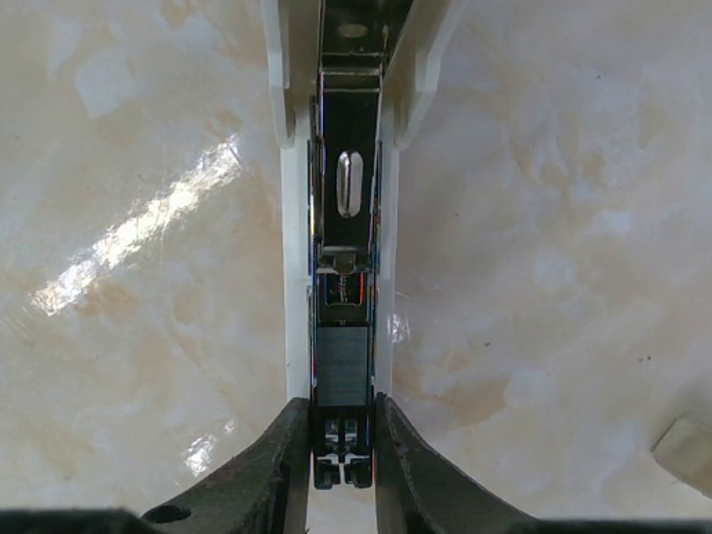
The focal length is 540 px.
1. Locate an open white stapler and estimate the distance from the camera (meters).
(341, 207), 0.11 m
